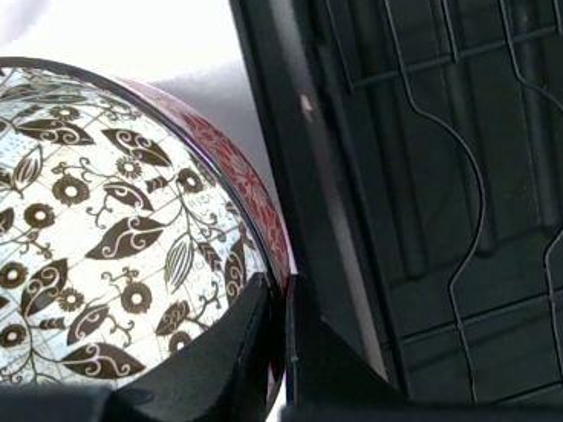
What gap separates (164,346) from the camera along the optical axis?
0.597 ft

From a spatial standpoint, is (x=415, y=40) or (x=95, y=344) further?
(x=415, y=40)

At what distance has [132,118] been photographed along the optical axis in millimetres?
161

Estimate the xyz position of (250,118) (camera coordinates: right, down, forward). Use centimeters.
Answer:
(-1.2, -3.7, 24.2)

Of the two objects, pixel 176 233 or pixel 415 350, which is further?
pixel 415 350

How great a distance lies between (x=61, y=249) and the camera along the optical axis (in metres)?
0.187

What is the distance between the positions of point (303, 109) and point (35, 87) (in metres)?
0.089

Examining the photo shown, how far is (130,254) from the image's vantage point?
0.187 meters

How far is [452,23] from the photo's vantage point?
214 millimetres

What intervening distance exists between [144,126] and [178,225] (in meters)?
0.032

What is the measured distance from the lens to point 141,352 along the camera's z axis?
18.3 cm

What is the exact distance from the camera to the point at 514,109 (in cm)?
22.5

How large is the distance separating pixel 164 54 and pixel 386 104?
88mm

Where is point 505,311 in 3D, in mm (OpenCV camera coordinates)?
(87, 39, 228)

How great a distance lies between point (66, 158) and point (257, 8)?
8.0 cm

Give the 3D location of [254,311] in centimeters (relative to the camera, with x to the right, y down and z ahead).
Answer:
(-0.5, 1.9, 11.4)

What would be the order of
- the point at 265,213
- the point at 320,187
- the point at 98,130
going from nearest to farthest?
1. the point at 265,213
2. the point at 98,130
3. the point at 320,187

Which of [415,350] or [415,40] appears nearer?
[415,40]

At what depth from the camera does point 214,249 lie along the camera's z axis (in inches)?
6.85

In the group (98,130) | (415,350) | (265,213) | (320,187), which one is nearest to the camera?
(265,213)

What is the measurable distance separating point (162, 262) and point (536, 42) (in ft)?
0.515

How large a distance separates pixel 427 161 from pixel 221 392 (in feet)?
0.547

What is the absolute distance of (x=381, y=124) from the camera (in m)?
0.218
